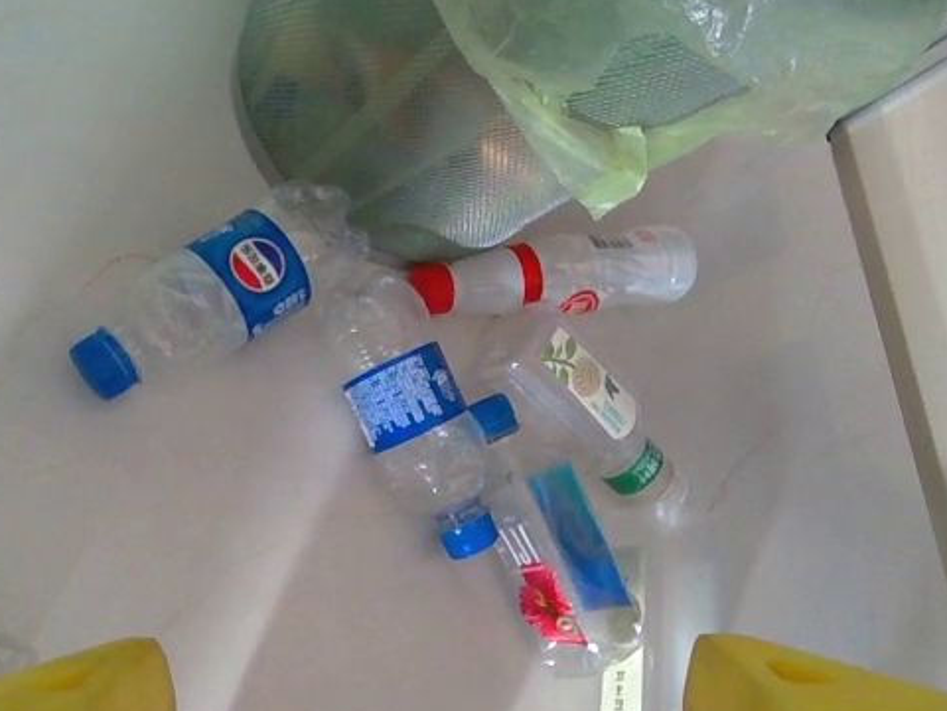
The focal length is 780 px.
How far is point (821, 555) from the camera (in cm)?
60.9
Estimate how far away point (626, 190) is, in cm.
33.8
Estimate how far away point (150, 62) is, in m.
0.44
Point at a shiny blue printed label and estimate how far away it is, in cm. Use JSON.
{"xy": [249, 251], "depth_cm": 37.3}
